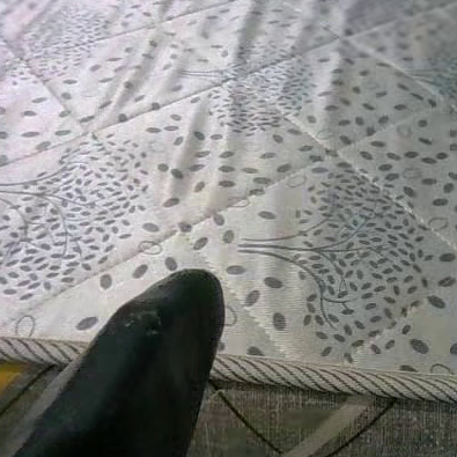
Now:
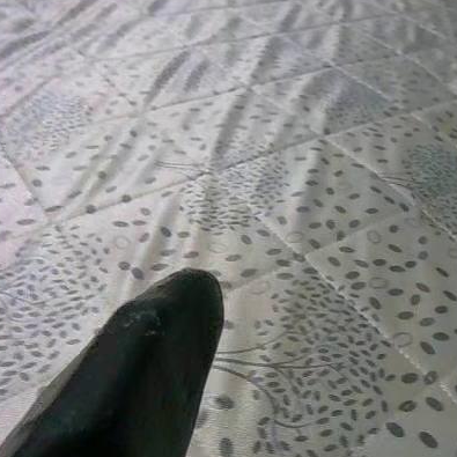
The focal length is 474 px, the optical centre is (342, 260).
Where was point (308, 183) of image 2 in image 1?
[334, 83]
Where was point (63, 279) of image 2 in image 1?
[107, 182]
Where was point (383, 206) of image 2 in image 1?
[411, 102]
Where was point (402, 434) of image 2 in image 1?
[442, 305]
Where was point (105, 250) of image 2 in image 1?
[143, 154]
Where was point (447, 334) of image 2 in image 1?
out of view
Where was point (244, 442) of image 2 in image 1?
[295, 316]
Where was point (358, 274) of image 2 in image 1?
[390, 166]
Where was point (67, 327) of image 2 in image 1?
[118, 224]
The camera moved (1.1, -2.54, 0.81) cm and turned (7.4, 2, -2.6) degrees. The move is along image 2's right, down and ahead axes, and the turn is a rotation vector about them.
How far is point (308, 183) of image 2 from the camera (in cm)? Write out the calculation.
Same point in image 1: (334, 83)
Lens distortion: small
With the camera's turn undone = (334, 83) rotated by (-7.4, -2, 2.6) degrees = (324, 149)
Disparity in y = 149 − 183 = -34 px
Pixels from centre = 149 − 260 = -111 px
Depth = (focal length × move down − pixels from centre × move ahead) / disparity = (474 × (-2.54) − (-111) × 0.81) / (-34) = (-1203.96 − (-89.91)) / (-34) = -1114.05 / (-34) = 32.8 cm
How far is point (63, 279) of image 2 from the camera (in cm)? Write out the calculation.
Same point in image 1: (107, 182)
Lens distortion: small
With the camera's turn undone = (107, 182) rotated by (-7.4, -2, 2.6) degrees = (92, 232)
Disparity in y = 232 − 279 = -47 px
Pixels from centre = 232 − 260 = -28 px
Depth = (focal length × move down − pixels from centre × move ahead) / disparity = (474 × (-2.54) − (-28) × 0.81) / (-47) = (-1203.96 − (-22.68)) / (-47) = -1181.28 / (-47) = 25.1 cm
